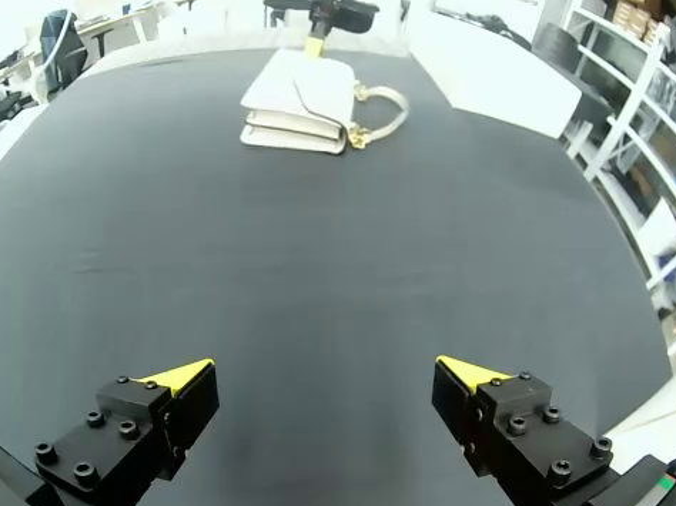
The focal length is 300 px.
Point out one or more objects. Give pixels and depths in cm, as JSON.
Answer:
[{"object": "bag", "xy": [305, 104], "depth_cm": 33.8}]

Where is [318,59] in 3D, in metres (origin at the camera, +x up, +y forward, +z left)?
(0.321, 0.426, 0.028)

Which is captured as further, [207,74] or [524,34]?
[524,34]

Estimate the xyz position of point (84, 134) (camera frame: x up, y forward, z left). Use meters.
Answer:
(0.209, 0.360, 0.440)

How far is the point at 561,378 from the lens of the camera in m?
0.229

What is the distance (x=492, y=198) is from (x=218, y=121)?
400mm

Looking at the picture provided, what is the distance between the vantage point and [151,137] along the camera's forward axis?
357mm

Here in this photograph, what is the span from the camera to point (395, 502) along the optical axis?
16.1cm

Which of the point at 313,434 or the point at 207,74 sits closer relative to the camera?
the point at 313,434

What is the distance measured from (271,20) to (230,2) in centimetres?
62.5

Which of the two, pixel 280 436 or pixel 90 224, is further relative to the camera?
pixel 90 224

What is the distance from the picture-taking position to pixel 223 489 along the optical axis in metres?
0.151

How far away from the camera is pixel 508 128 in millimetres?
514

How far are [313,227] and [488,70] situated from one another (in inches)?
18.56

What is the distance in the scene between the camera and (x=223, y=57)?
565 mm

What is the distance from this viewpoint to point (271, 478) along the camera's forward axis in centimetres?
16.3

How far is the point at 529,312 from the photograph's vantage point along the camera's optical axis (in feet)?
0.886

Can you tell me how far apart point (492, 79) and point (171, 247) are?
0.600 m
